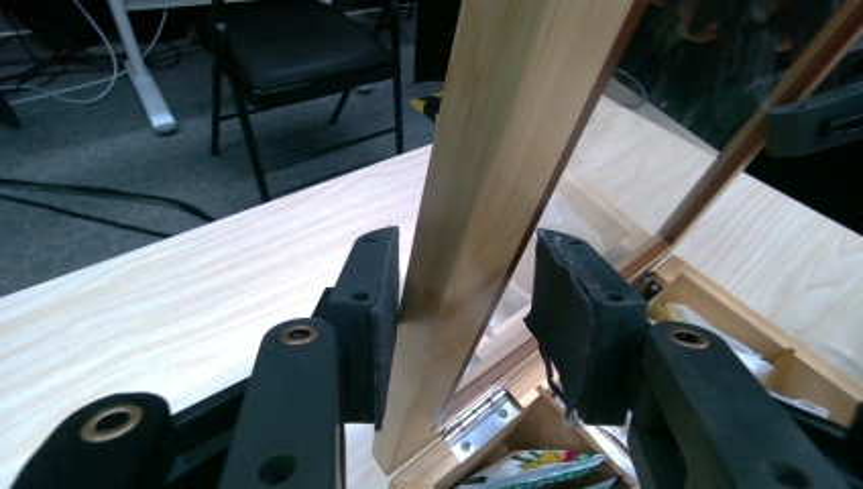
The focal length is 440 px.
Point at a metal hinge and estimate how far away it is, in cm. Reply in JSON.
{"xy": [487, 416], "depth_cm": 19.7}
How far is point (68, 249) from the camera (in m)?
1.074
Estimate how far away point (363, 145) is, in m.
1.533
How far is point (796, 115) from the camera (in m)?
0.188
